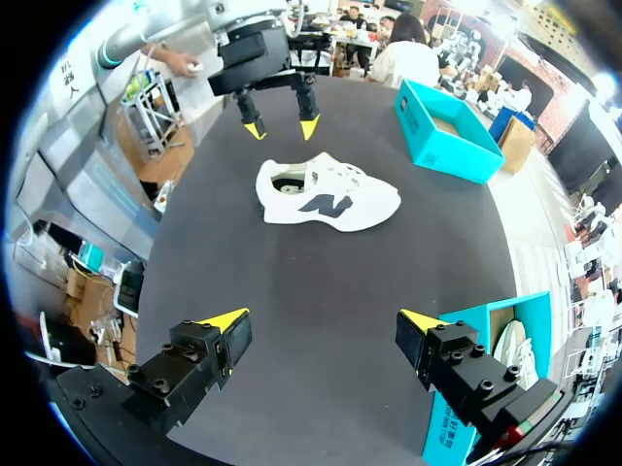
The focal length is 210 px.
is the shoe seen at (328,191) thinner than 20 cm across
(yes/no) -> yes
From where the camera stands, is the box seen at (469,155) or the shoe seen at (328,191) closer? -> the shoe
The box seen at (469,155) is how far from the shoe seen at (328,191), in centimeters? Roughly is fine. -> 45 cm
